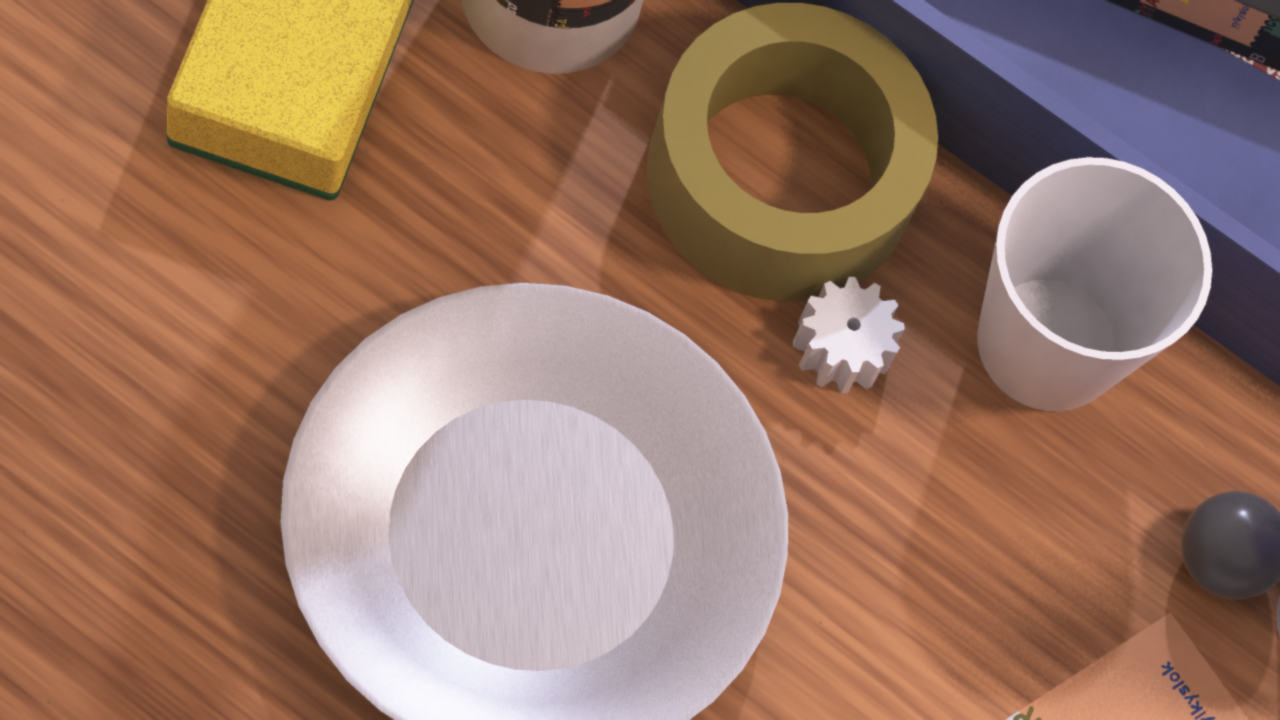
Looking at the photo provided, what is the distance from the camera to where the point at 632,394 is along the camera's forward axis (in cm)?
131.1

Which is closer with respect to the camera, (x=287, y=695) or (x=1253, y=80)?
(x=287, y=695)

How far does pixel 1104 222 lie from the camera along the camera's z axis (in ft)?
4.335

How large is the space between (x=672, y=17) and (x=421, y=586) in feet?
0.898

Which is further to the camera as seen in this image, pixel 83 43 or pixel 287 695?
pixel 83 43

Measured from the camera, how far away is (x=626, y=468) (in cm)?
130.5

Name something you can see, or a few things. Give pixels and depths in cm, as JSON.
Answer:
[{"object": "gear", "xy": [848, 335], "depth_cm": 131.9}, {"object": "ball", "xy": [1233, 545], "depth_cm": 128.8}]

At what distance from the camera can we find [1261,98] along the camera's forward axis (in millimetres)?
1408

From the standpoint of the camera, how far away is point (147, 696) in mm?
1249

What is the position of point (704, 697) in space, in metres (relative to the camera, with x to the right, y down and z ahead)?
(0.024, 0.127, 1.254)

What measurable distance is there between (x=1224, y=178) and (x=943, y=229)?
12.4 centimetres

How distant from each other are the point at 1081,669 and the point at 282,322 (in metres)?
0.342

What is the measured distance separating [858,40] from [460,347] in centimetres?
20.4

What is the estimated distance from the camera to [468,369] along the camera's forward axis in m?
1.305

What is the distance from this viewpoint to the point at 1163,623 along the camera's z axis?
1.315m

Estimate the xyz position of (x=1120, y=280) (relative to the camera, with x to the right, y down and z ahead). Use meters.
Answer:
(0.194, -0.032, 1.340)

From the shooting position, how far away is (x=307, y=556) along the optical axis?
4.125 feet
